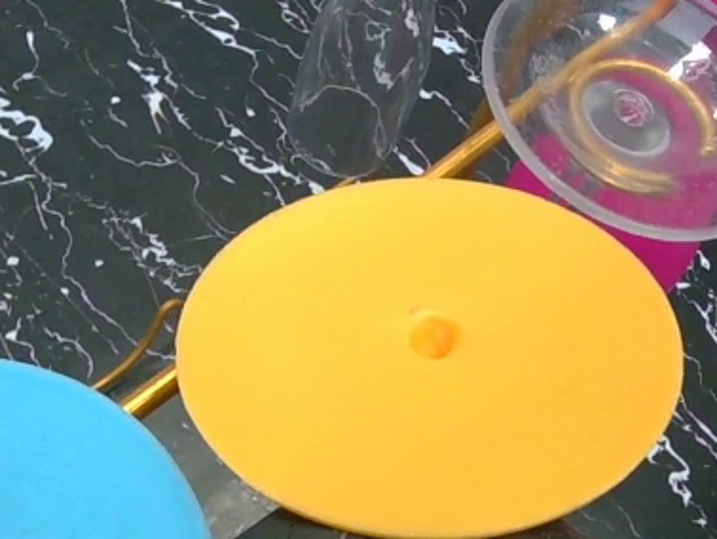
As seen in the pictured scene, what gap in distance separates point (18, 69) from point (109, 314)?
0.631 feet

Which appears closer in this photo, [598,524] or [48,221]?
[598,524]

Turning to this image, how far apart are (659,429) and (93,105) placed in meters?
0.509

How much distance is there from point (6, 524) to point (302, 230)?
0.203ft

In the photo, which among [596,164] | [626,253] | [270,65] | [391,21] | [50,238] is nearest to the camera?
[626,253]

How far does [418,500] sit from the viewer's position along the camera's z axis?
8.9 centimetres

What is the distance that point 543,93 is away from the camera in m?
0.151

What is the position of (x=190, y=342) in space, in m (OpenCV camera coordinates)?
(-0.024, 0.011, 0.112)

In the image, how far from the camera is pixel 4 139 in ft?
1.674

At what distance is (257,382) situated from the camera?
0.105m

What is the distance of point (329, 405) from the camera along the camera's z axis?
10.1 cm

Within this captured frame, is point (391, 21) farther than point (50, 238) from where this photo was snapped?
No

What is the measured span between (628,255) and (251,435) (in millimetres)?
65

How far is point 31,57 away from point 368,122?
310 mm

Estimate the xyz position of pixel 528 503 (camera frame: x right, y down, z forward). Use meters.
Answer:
(0.021, 0.029, 0.087)

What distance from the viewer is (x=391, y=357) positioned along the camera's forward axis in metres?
0.106

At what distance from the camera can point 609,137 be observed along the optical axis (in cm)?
15.1

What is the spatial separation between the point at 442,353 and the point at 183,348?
1.50 inches

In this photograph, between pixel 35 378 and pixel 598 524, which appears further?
pixel 598 524

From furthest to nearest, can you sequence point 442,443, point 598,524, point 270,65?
point 270,65 > point 598,524 > point 442,443

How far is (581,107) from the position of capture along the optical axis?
0.501ft

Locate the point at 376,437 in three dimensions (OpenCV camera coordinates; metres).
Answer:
(0.002, 0.022, 0.097)

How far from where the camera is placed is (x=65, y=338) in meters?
0.454
